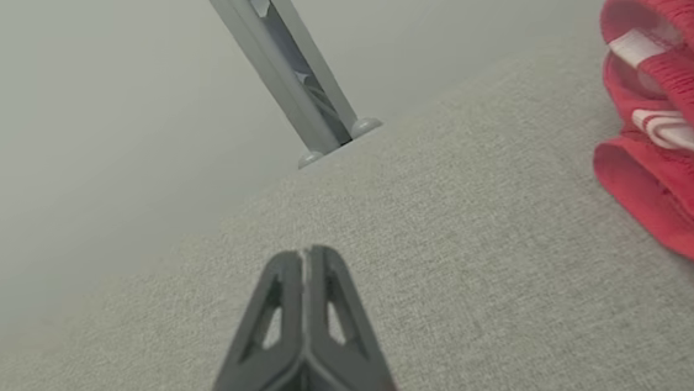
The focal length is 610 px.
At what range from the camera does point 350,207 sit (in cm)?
33.7

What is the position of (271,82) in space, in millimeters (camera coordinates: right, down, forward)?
(-86, -127, 671)

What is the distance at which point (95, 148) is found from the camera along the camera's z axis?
67.6 cm

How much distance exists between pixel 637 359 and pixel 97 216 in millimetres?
657

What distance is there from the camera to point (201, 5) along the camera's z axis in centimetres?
61.7

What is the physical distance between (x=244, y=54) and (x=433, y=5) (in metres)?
0.208

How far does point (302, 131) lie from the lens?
711 mm

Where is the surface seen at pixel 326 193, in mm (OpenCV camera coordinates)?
(-14, -2, 364)

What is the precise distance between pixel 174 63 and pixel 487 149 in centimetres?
43.4

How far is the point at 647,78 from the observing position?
245 mm

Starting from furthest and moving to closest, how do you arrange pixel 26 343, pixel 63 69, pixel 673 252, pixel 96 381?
pixel 63 69 → pixel 26 343 → pixel 96 381 → pixel 673 252

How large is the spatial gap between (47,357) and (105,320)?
0.150ft

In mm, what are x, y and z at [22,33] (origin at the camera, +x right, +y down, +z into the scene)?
(-338, -168, 597)

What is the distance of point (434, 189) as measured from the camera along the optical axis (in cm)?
31.0

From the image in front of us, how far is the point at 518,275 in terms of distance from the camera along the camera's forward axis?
0.780 feet

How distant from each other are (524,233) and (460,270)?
0.097 feet

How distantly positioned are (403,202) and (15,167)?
0.546 metres

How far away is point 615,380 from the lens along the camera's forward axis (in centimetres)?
19.3

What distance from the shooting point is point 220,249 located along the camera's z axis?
1.227 feet

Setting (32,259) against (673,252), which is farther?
(32,259)

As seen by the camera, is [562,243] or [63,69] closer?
[562,243]

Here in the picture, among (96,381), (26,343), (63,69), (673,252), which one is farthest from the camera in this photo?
(63,69)

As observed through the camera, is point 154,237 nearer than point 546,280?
No
